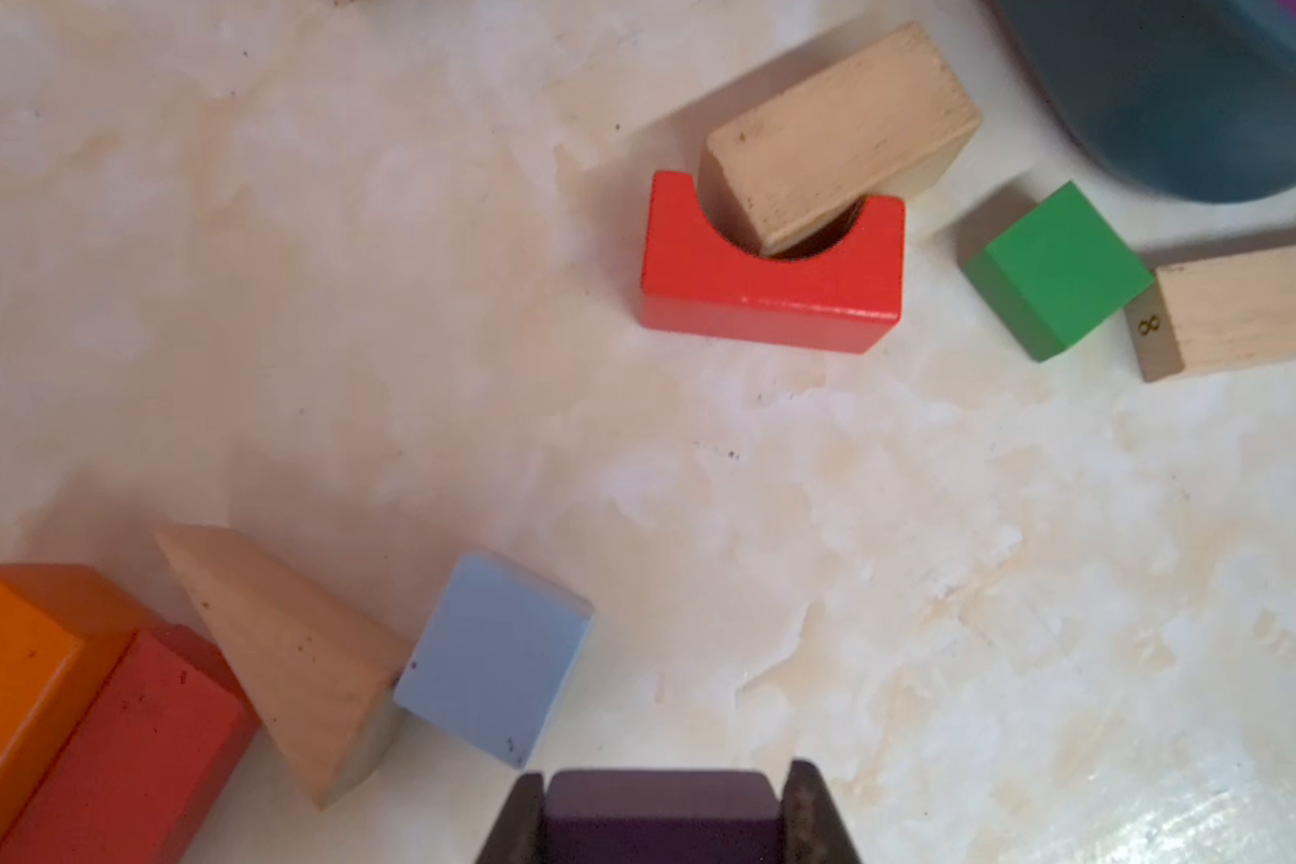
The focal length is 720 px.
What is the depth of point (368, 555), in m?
0.176
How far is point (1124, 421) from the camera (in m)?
0.181
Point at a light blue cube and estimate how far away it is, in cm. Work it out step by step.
Location: (495, 656)
Opposite edges: (428, 624), (560, 689)
Span in pixels = √((560 - 428)² + (689 - 624)²) = 147 px
Real span ≈ 2.9 cm
Depth = focal length × real span / span in pixels = 720 × 2.9 / 147 = 14.2 cm
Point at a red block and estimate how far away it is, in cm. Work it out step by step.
Location: (100, 835)
Opposite edges: (54, 763), (185, 848)
Span in pixels = √((185 - 54)² + (848 - 763)²) = 156 px
Real span ≈ 3.2 cm
Depth = focal length × real span / span in pixels = 720 × 3.2 / 156 = 14.8 cm
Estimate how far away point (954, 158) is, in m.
0.182
